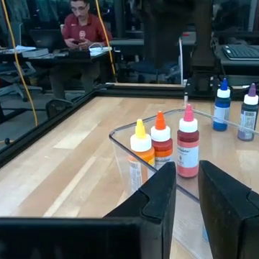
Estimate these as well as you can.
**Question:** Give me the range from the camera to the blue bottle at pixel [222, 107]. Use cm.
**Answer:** 48.6 cm.

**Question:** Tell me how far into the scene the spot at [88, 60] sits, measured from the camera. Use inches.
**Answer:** 77.7 in.

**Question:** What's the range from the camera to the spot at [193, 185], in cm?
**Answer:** 35.1 cm.

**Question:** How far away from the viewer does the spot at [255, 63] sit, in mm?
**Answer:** 973 mm.

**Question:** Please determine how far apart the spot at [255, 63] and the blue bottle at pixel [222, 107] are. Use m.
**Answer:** 0.657 m.

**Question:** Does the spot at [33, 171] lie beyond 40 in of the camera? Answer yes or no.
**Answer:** No.

